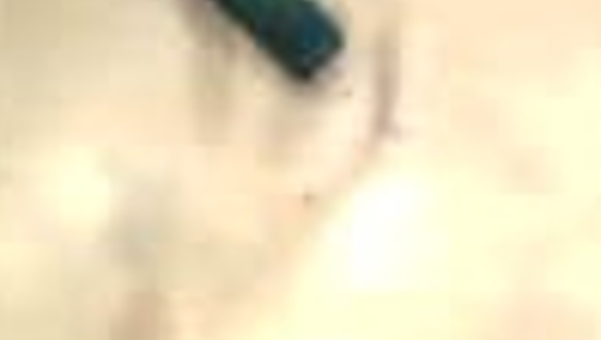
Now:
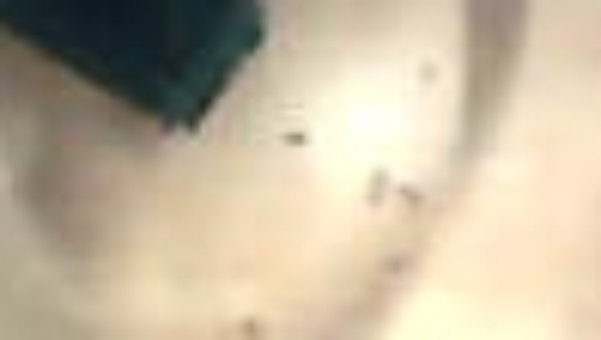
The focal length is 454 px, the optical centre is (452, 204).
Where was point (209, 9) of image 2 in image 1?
[328, 39]
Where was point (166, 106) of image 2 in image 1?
[306, 74]
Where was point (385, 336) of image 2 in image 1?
[380, 214]
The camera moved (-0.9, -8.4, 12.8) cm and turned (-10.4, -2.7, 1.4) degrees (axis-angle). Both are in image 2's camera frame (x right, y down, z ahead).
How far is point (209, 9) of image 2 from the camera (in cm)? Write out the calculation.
Match in image 1: (328, 39)
Lens distortion: too large to triangulate
Depth by eye ≈ 7.7 cm
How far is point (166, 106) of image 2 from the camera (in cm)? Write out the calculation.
Match in image 1: (306, 74)
Lens distortion: too large to triangulate
Depth by eye ≈ 8.1 cm
